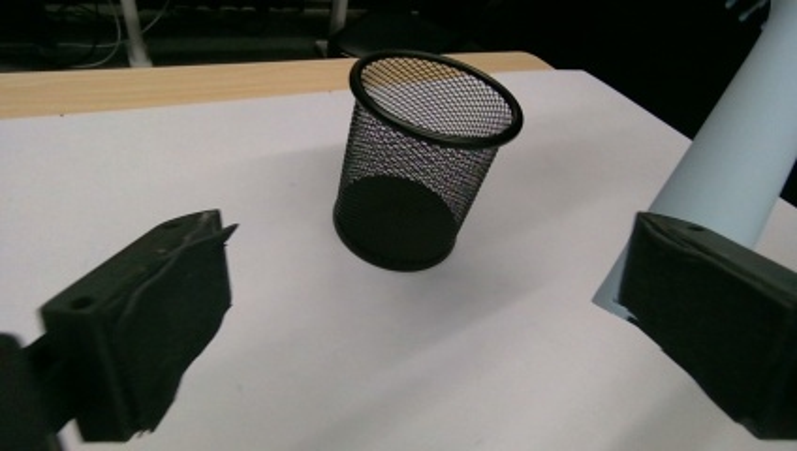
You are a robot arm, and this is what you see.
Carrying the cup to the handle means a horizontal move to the right in the frame.
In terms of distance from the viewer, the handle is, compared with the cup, closer.
